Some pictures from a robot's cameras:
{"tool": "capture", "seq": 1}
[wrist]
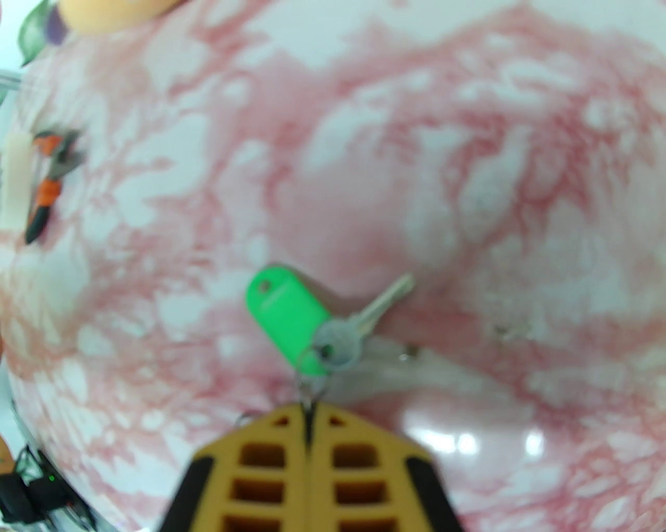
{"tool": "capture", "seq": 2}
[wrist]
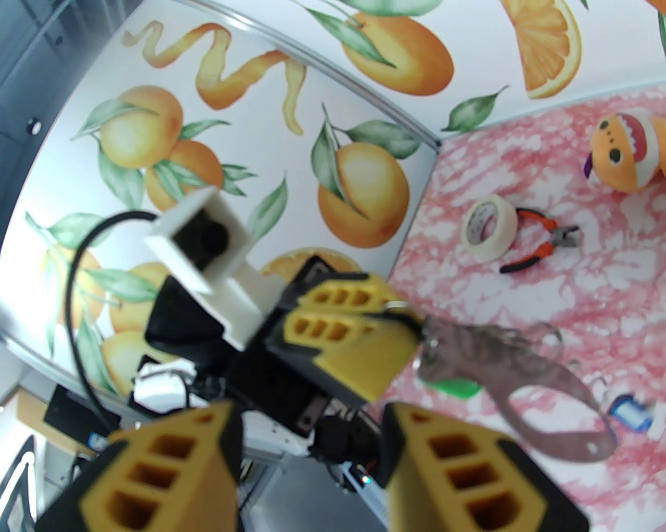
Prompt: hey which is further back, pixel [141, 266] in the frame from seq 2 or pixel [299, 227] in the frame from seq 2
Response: pixel [299, 227] in the frame from seq 2

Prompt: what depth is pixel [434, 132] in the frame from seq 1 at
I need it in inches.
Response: 4.3 in

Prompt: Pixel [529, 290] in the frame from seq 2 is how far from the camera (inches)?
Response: 17.6 in

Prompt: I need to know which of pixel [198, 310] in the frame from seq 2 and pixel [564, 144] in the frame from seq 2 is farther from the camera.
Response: pixel [564, 144] in the frame from seq 2

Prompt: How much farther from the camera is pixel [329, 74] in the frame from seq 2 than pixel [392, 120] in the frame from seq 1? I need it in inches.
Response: 28.0 in

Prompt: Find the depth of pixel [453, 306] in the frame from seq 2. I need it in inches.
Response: 23.1 in

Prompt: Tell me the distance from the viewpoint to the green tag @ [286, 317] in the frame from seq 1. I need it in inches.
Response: 4.9 in

